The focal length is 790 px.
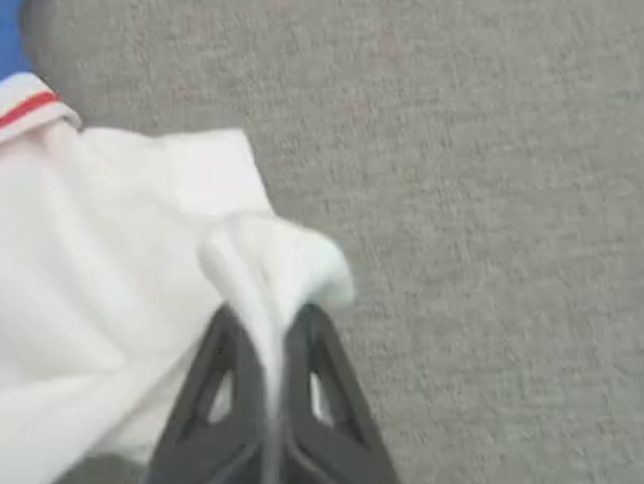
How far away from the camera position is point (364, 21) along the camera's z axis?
8.16 inches

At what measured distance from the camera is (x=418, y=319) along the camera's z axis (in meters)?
0.176

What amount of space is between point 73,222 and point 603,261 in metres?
0.115

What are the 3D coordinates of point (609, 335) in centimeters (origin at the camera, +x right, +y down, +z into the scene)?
(6.0, 2.0, 17.2)

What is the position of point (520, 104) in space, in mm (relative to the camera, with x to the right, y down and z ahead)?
(47, -33, 193)

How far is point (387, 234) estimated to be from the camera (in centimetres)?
18.4

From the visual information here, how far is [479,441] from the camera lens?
16.7 cm

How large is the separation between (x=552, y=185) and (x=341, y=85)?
0.185 ft

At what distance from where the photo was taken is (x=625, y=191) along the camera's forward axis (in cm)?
18.3

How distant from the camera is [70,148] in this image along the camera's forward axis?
0.577 ft

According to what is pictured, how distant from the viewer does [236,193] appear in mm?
168

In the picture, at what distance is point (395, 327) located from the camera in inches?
6.93

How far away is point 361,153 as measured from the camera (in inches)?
7.56

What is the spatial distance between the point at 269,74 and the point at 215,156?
4.1 centimetres

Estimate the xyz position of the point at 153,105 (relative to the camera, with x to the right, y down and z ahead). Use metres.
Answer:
(-0.044, -0.036, 0.205)
